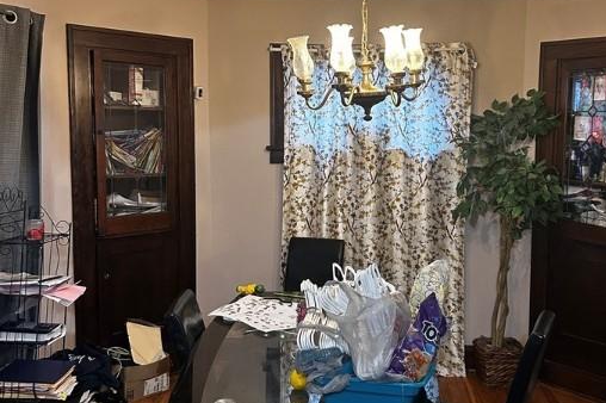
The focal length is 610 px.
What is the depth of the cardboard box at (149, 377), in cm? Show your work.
Edge pixels: (123, 385), (170, 374)
Actual span ≈ 27.9 cm
Apparent span = sqrt((170 - 123)^2 + (385 - 374)^2) = 48 px
Distance = focal length * actual span / apparent span = 610 * 27.9 / 48 = 354.6 cm
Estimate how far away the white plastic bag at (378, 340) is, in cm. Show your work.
Edge pixels: (375, 297), (375, 379)
Actual span ≈ 25.6 cm
Apparent span = 379 - 297 = 82 px
Distance = focal length * actual span / apparent span = 610 * 25.6 / 82 = 190.4 cm
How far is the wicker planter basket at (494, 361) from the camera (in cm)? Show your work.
Edge pixels: (472, 350), (522, 350)
Actual span ≈ 31.4 cm
Apparent span = 522 - 472 = 50 px
Distance = focal length * actual span / apparent span = 610 * 31.4 / 50 = 383.1 cm
